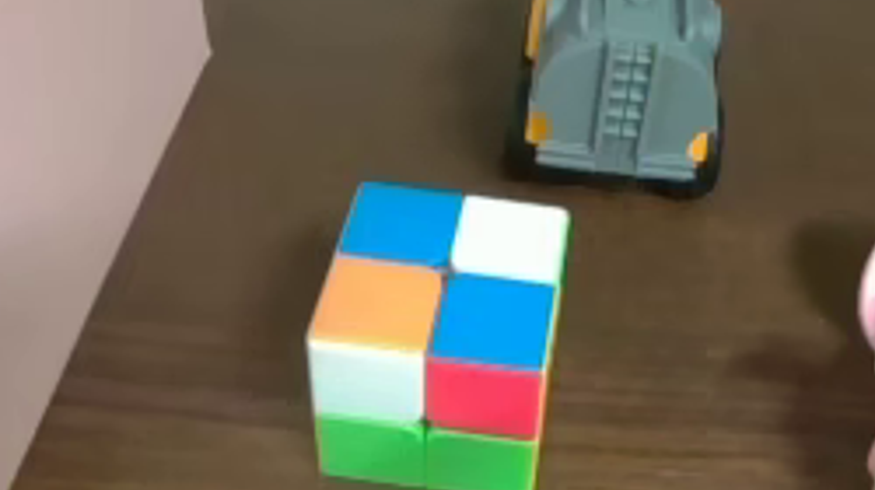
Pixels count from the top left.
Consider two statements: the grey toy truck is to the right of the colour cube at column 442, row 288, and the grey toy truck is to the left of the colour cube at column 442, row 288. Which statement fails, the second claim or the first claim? The second claim
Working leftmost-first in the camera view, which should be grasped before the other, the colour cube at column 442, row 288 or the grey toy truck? The colour cube
